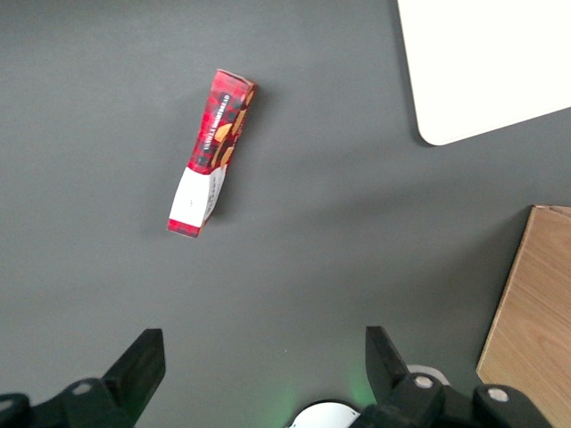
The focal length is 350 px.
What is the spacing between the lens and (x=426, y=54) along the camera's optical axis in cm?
48.0

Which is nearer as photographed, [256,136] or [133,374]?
[133,374]

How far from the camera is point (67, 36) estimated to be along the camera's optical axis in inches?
17.89

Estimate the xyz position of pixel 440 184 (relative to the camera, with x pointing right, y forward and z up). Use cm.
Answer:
(23.9, 54.2, 5.4)

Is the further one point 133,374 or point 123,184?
point 123,184

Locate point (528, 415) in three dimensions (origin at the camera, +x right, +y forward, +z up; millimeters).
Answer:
(73, 105, -60)

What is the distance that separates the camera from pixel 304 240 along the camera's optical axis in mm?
570

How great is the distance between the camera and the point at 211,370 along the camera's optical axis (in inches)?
25.25

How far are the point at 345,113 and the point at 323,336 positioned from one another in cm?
38.7

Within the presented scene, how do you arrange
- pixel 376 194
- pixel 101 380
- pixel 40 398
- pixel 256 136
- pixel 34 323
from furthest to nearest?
pixel 40 398
pixel 34 323
pixel 376 194
pixel 256 136
pixel 101 380

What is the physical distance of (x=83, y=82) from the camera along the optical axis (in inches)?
18.66

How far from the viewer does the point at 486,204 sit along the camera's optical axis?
0.555 meters

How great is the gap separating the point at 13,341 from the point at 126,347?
19.1 cm

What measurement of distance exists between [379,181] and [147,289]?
422 millimetres

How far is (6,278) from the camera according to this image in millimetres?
564

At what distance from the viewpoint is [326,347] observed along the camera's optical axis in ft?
2.077

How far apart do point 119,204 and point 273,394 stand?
45.1cm

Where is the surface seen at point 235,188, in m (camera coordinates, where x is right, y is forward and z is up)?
(-0.080, 0.535, 0.046)

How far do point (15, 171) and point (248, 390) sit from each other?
1.772 ft

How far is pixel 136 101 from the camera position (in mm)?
486

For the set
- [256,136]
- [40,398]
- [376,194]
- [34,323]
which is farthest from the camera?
[40,398]

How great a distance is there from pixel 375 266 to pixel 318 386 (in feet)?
0.890

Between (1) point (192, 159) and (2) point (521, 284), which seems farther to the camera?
(2) point (521, 284)
